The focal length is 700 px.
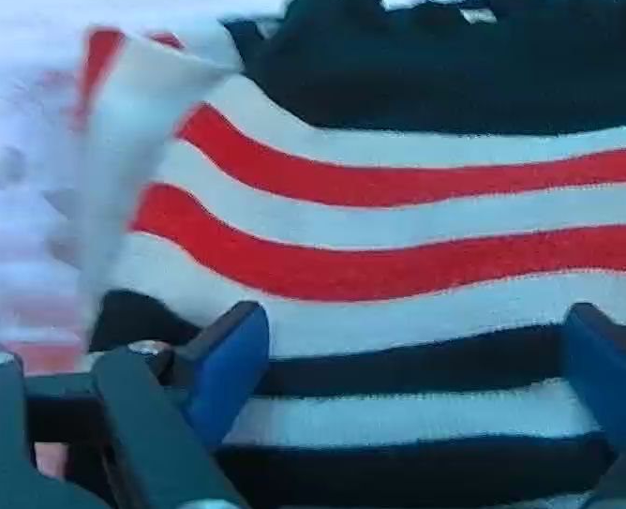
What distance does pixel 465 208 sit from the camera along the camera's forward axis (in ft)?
0.623

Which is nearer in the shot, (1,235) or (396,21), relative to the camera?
(1,235)

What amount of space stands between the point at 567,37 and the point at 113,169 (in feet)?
0.652

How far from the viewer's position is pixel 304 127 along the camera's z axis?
0.715 feet

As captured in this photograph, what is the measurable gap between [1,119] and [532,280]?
20.5 cm

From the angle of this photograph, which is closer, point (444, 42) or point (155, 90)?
point (155, 90)

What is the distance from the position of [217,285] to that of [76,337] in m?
0.049

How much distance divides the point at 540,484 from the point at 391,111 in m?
0.135

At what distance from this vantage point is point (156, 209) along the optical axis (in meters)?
0.173

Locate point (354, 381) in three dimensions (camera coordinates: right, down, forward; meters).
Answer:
(0.009, 0.028, 0.152)

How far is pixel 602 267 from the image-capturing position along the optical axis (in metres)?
0.170

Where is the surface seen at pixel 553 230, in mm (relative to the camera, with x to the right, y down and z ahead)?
(65, -6, 180)

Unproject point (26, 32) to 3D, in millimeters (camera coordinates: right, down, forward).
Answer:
(-139, -99, 299)

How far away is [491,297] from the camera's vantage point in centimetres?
16.5

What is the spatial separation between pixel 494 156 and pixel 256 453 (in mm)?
118

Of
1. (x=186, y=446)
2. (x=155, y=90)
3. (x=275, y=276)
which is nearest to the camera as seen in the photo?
(x=186, y=446)

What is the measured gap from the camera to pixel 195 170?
7.35 inches

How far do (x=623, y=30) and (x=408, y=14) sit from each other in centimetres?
10.4

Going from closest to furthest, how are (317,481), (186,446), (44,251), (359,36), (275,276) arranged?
(186,446), (317,481), (275,276), (44,251), (359,36)

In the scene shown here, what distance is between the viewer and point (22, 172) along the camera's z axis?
0.231 m

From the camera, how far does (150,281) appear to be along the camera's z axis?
159 millimetres

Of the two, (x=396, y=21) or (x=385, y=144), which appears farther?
(x=396, y=21)

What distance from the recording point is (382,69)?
0.239 meters
